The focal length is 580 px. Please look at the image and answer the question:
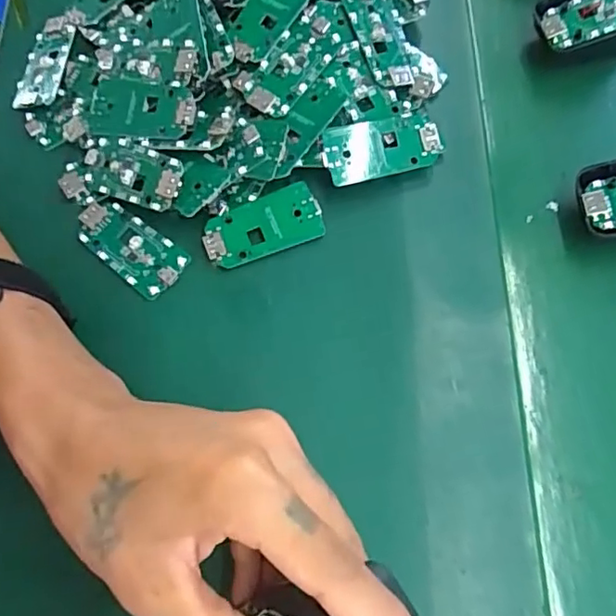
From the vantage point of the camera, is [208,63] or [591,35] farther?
[591,35]

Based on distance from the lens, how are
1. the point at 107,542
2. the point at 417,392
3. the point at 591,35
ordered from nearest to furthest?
the point at 107,542 → the point at 417,392 → the point at 591,35

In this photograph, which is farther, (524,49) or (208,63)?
(524,49)

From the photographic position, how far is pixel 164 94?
1.020ft

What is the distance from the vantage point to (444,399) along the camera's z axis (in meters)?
0.284

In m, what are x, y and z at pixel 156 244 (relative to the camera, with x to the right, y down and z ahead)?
(-0.081, -0.034, 0.309)

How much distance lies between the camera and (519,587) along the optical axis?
25.2 cm

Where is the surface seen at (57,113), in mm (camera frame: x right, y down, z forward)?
(-145, -113, 337)

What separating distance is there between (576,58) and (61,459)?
0.368 metres

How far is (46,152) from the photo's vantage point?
333 millimetres

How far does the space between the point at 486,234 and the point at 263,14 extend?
17.3 cm

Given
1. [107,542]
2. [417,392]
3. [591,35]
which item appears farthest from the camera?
[591,35]

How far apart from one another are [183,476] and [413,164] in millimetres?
207

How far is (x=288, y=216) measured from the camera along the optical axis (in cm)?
30.9

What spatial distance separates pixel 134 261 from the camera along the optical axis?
0.308 meters

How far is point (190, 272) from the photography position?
12.08 inches

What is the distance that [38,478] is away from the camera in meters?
0.204

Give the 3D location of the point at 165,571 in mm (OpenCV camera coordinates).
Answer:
(-46, 86, 189)

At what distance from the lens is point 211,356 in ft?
0.983

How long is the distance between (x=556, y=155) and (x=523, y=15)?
120 millimetres

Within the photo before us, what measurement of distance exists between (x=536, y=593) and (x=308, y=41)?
29.6 centimetres

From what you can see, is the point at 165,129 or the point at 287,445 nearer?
the point at 287,445

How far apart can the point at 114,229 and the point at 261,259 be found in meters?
0.081
